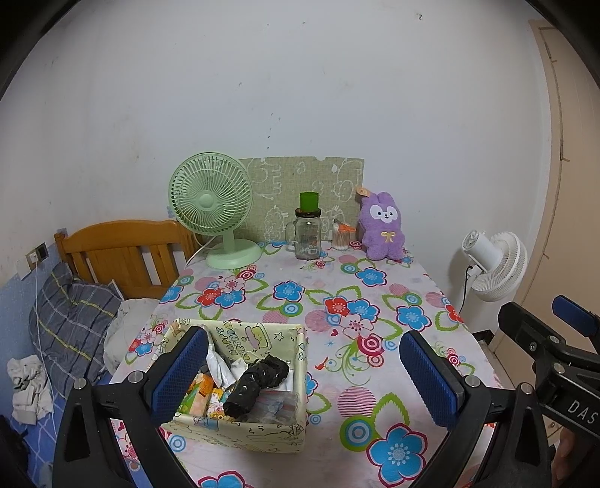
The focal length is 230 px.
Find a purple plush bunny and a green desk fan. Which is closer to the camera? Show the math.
Purple plush bunny: at (381, 227), depth ≈ 64.8 cm
Green desk fan: at (214, 210), depth ≈ 50.7 cm
Compare the depths: 50.7 < 64.8
Answer: green desk fan
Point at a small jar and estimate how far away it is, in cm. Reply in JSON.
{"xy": [339, 238], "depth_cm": 71.2}
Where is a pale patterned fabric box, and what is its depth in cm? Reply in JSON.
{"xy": [263, 432], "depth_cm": 17.3}
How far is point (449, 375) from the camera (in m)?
0.07
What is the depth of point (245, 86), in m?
0.54
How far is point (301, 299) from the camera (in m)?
0.51
